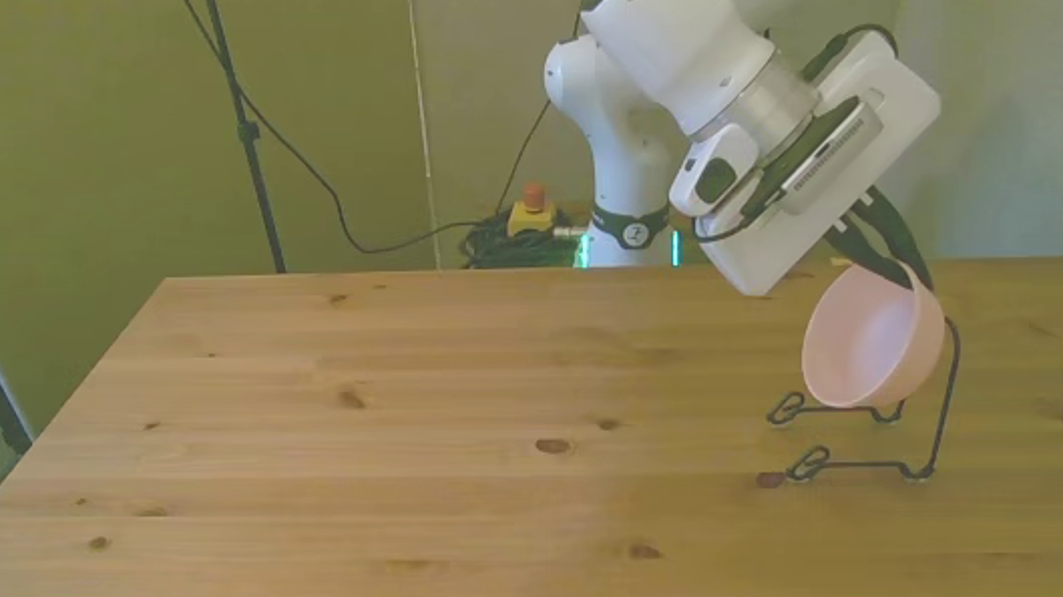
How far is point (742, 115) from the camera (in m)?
0.55
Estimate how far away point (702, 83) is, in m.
0.55
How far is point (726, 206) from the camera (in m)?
0.58
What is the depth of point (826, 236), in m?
0.60
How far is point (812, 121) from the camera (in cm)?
57.4
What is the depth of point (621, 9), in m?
0.54
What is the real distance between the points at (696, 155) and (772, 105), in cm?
6.9
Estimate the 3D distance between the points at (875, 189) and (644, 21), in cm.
21.7
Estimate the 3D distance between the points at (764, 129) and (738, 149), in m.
0.02
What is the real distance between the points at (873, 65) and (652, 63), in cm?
16.1
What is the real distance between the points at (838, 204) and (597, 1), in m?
0.23
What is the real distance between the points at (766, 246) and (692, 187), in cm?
7.4
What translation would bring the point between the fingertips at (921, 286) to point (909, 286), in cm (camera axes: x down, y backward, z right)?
0.1, 1.1, -1.5
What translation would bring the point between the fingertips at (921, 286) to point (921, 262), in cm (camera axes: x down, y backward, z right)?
-1.8, 1.5, -0.8
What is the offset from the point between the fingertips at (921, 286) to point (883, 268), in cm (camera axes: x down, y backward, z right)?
-1.3, 1.4, -3.7
